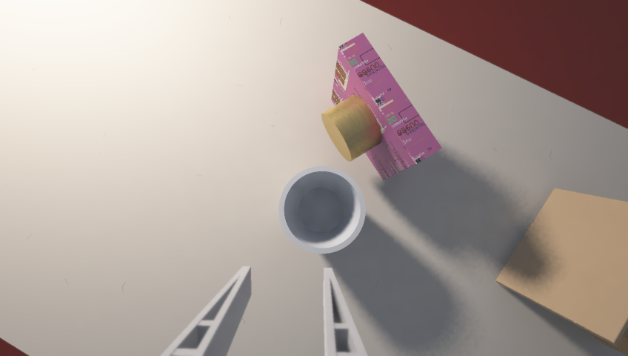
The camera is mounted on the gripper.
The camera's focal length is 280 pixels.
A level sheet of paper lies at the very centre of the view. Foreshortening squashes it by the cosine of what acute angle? 7°
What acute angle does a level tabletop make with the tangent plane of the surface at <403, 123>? 0°
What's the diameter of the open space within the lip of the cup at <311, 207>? 0.06 m
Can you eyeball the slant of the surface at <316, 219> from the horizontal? 0°
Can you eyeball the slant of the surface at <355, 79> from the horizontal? 89°
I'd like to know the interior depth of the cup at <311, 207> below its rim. 0.06 m
